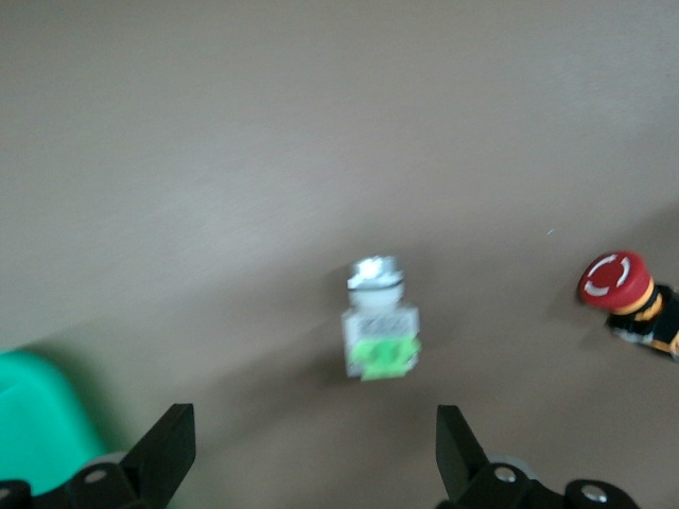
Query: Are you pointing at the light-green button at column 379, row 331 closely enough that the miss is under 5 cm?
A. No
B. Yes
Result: B. Yes
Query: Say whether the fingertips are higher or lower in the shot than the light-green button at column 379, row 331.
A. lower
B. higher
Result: A. lower
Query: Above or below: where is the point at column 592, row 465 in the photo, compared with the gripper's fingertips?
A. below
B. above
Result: A. below
